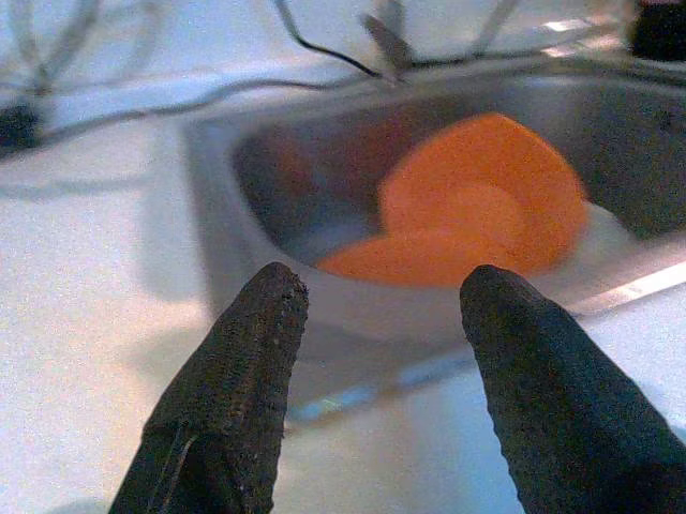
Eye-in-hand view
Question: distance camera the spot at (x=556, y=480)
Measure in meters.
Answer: Looks like 0.063 meters.

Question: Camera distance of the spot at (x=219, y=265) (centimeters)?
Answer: About 22.3 centimeters from the camera.

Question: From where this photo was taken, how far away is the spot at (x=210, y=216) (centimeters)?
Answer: The spot at (x=210, y=216) sits about 27.3 centimeters away.

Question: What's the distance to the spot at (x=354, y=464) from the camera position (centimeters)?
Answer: The spot at (x=354, y=464) sits about 12.6 centimeters away.

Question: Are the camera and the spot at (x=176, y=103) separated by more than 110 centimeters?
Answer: no

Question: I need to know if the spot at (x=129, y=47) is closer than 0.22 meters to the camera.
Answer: no

